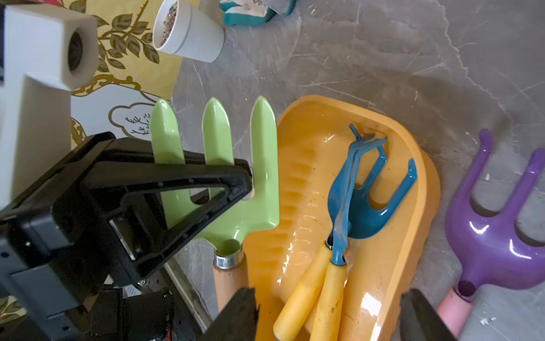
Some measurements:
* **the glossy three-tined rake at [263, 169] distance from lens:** 0.20 meters
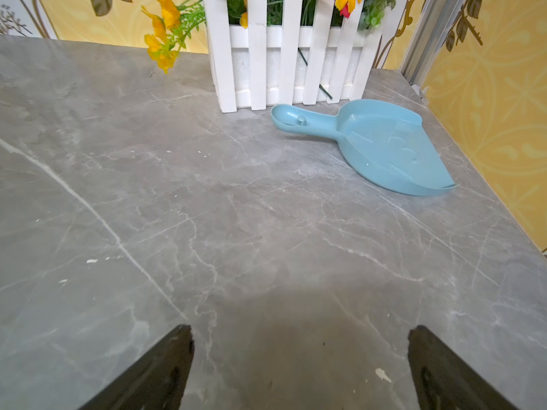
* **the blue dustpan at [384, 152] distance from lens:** 0.26 meters
